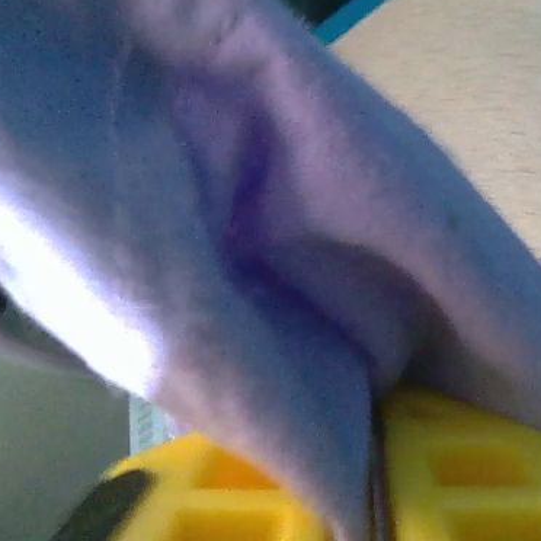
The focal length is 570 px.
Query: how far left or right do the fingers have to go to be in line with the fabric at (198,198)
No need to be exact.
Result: 2 centimeters left
